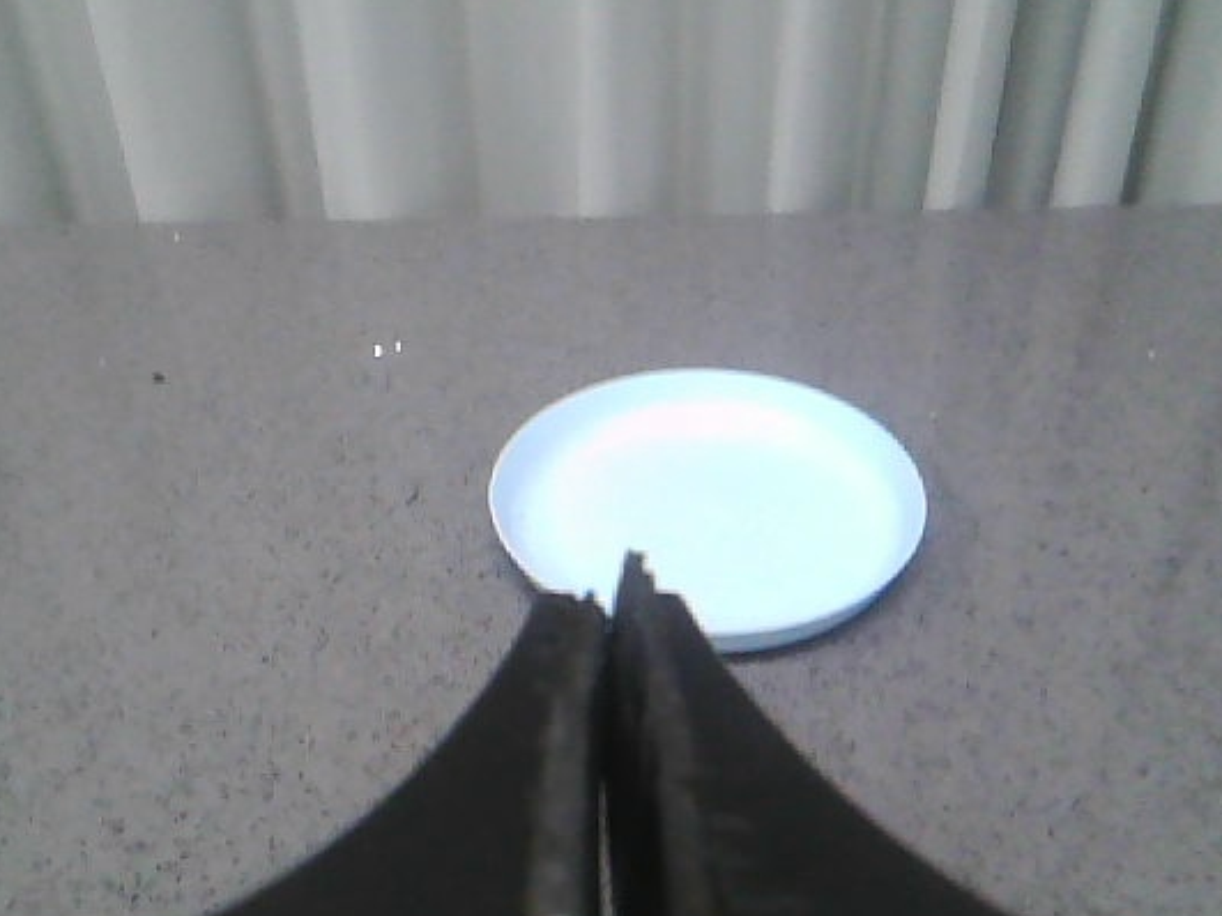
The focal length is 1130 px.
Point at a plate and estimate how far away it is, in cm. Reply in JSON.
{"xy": [767, 502], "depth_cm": 50.4}
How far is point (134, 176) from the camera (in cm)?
75.7
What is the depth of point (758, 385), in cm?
55.3
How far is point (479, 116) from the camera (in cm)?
75.3
